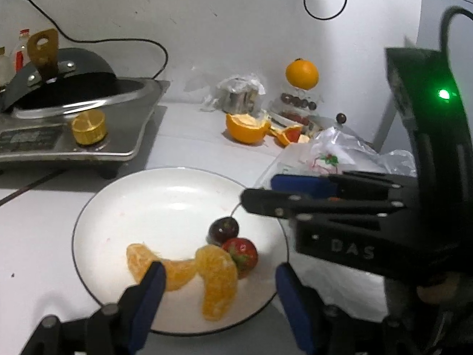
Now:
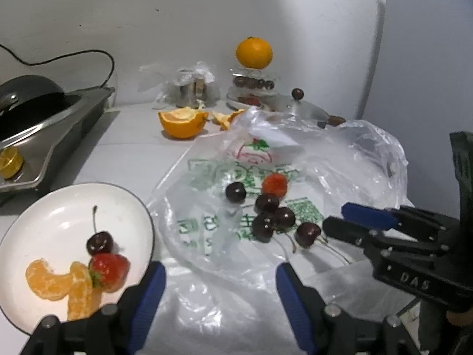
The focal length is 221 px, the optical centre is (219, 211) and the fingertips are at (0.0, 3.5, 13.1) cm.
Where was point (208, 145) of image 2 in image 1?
[293, 153]
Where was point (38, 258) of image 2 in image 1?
[136, 242]
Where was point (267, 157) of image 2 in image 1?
[334, 171]
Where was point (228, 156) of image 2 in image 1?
[306, 166]
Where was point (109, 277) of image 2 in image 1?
[251, 263]
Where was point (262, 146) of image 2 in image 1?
[333, 161]
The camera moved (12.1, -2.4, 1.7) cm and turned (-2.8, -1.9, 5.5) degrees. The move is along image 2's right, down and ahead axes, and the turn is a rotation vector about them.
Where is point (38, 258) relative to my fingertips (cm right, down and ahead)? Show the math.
Match in image 1: (136, 242)
Lens distortion: too large to triangulate
Estimated depth: about 17.5 cm
Right of the camera: about -19.4 cm
Down from the camera: about 5.1 cm
From the fingertips = (right, down, depth) - fingertips = (-19.4, 5.1, 17.5) - (0.0, 3.5, 13.1) = (-19.4, 1.6, 4.4) cm
Between the fingers? no
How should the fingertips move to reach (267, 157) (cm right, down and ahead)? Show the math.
Match in image 1: (334, 171)
Lens distortion: too large to triangulate
Estimated depth: about 29.1 cm
Right of the camera: about 6.6 cm
Down from the camera: about -7.3 cm
From the fingertips = (right, down, depth) - fingertips = (6.6, -7.3, 29.1) - (0.0, 3.5, 13.1) = (6.6, -10.8, 16.0) cm
Between the fingers? no
